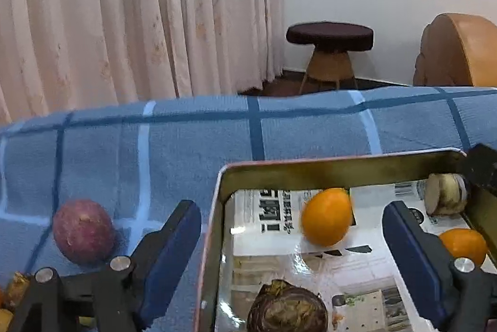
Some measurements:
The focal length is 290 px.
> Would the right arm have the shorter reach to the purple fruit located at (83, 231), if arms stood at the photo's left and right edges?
No
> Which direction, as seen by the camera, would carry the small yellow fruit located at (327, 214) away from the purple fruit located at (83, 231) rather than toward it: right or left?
Right
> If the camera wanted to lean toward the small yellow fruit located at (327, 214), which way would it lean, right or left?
Right
